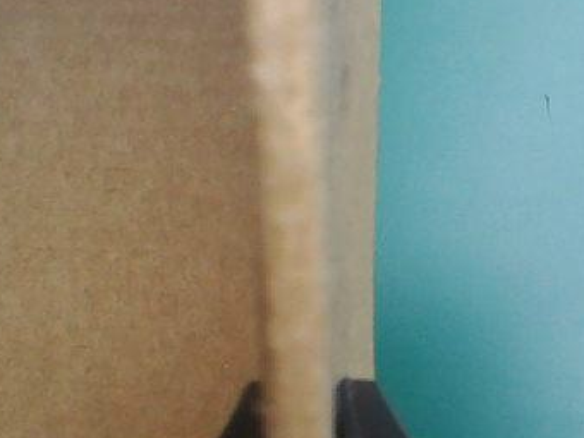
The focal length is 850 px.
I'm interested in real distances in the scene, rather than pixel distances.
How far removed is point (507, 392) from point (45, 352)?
24.2 cm

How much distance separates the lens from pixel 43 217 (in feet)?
0.559

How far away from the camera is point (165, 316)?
6.77 inches

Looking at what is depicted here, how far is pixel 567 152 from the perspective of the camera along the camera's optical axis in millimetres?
383

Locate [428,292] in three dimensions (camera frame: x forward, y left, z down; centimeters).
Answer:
(38.6, -6.2, 3.4)

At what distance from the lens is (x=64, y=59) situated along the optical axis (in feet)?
0.534

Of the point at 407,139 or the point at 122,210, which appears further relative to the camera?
the point at 407,139

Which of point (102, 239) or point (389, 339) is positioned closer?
point (102, 239)

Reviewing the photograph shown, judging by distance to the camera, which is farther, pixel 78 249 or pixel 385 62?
pixel 385 62

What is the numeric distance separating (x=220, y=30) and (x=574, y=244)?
0.259m

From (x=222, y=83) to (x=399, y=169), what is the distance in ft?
0.829

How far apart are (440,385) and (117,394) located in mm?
225

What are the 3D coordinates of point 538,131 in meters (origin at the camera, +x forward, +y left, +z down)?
(0.389, -0.113, -0.040)

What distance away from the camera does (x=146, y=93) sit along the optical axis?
162 millimetres

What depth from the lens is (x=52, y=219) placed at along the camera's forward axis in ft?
0.559

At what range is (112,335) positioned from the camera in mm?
174

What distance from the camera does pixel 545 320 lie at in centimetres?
36.8

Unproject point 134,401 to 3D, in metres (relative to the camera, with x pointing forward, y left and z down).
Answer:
(0.176, 0.032, 0.038)

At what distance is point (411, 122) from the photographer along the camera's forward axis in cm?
40.7

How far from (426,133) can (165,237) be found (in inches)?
10.06

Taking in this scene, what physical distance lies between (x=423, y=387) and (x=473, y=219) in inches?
3.14
